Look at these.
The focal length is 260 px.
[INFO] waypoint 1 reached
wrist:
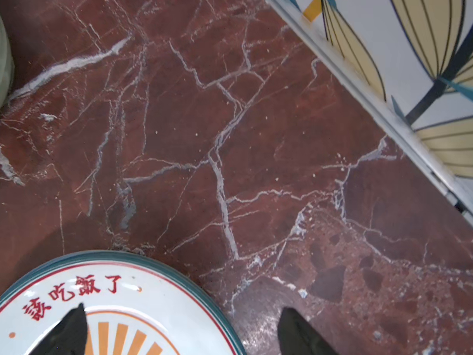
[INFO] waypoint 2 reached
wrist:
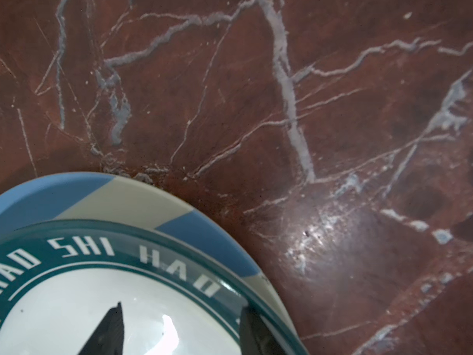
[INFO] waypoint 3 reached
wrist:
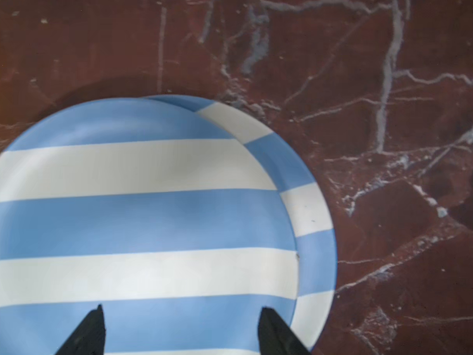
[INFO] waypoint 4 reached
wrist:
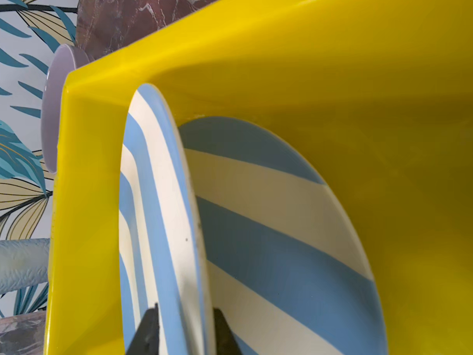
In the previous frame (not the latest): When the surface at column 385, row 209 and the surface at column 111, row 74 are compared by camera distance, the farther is the surface at column 385, row 209.
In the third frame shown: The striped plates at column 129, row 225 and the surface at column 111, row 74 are 0.088 m apart.
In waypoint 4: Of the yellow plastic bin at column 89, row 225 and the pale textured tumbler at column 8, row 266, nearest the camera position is the yellow plastic bin.
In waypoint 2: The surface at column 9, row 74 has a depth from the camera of 0.116 m.
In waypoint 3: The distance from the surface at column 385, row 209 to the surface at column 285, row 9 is 0.130 m.
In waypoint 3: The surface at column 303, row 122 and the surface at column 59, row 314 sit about 0.192 m from each other.
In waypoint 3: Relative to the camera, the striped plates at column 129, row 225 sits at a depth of 0.154 m.
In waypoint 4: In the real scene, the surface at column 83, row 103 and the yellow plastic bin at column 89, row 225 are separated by 0.099 m, point to point.
